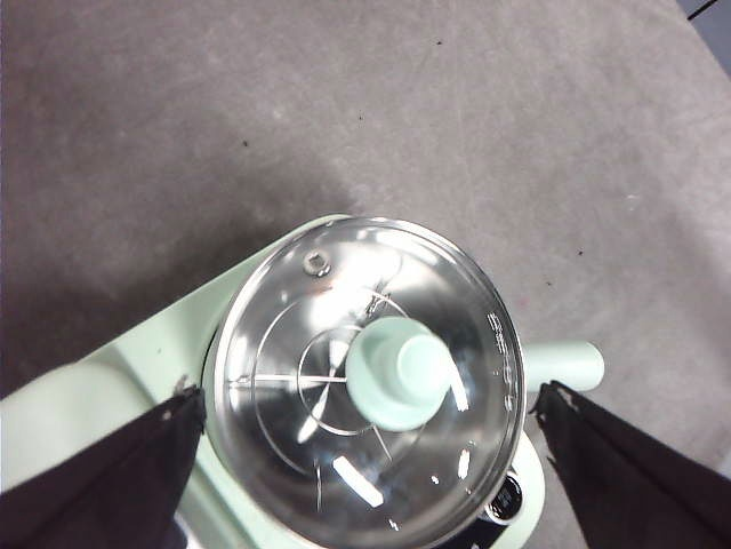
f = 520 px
| end effector tip to the lid knob distance | 8.5 cm. |
